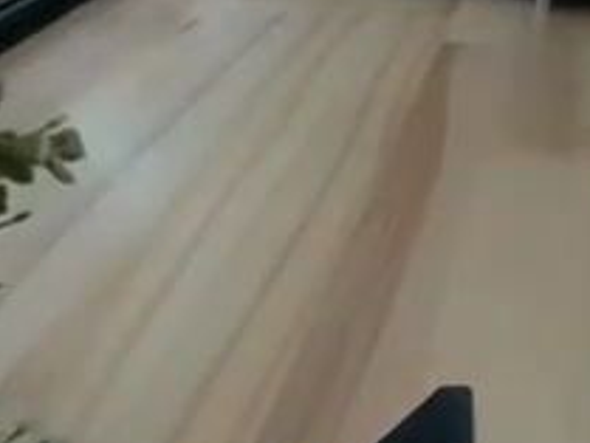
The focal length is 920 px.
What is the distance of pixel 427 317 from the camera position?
1.133 ft

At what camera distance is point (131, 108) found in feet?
1.73

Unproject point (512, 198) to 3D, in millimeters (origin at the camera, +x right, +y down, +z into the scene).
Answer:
(103, -11, 425)

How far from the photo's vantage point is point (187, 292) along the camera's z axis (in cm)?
36.7

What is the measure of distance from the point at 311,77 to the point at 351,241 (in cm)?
19.5

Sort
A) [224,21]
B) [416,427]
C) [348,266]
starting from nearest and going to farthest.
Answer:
[416,427] → [348,266] → [224,21]

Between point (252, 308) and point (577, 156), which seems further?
point (577, 156)

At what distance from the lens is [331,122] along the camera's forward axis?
50.7cm

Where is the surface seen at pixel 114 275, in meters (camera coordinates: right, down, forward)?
(-0.068, 0.022, 0.379)

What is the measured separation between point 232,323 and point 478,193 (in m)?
0.14

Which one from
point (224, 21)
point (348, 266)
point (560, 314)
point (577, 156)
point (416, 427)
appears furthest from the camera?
point (224, 21)

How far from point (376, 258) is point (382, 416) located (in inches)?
3.84

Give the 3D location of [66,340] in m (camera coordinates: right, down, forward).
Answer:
(-0.078, 0.042, 0.345)

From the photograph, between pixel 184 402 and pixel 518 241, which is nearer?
pixel 184 402

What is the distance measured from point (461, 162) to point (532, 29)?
0.22 metres

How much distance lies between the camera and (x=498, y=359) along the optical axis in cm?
32.1

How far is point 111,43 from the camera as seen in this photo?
61.9cm

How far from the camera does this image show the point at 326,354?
329mm

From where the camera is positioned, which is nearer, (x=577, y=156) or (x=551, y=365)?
(x=551, y=365)

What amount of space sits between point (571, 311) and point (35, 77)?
1.178ft

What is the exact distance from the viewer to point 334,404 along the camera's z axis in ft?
1.00

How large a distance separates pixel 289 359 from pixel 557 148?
0.718ft

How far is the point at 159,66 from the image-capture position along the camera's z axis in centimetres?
58.3
